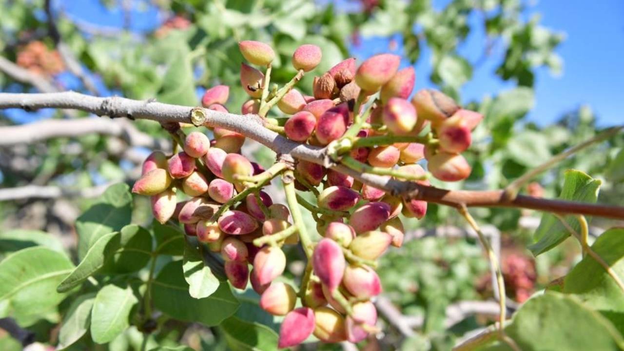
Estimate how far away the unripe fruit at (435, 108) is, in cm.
30.0
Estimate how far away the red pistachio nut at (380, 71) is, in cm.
31.6
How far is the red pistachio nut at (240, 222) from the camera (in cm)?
33.6
